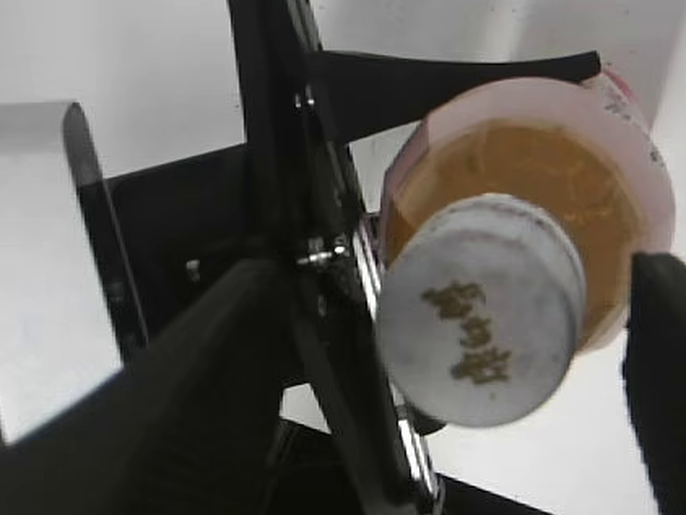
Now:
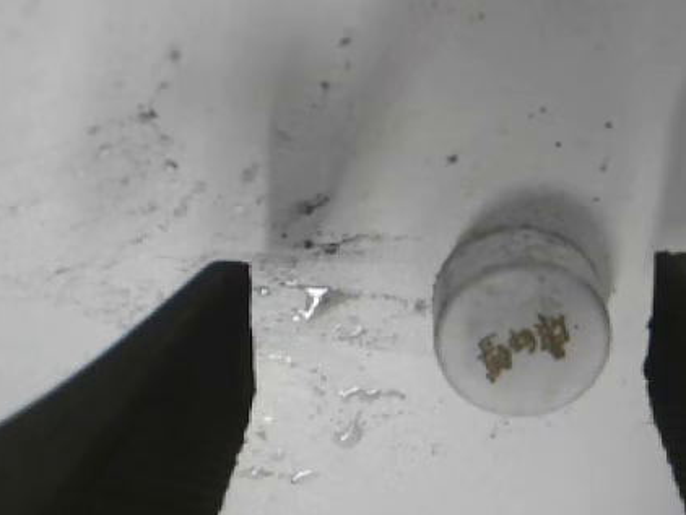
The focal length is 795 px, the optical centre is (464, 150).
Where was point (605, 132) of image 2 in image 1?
out of view
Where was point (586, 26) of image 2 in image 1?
out of view
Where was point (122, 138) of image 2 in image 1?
out of view
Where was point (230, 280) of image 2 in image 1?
on the gripper
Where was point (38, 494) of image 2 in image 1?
on the gripper
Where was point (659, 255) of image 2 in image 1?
on the gripper
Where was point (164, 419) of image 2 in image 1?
on the gripper
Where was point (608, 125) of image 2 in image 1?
out of view
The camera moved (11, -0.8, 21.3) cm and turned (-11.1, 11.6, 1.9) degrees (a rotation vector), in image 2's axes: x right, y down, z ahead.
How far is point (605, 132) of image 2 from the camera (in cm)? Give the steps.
In image 1: out of view, so can't triangulate
Depth ~ 12.6 cm
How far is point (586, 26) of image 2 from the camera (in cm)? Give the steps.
In image 1: out of view, so can't triangulate
Depth ~ 12.1 cm
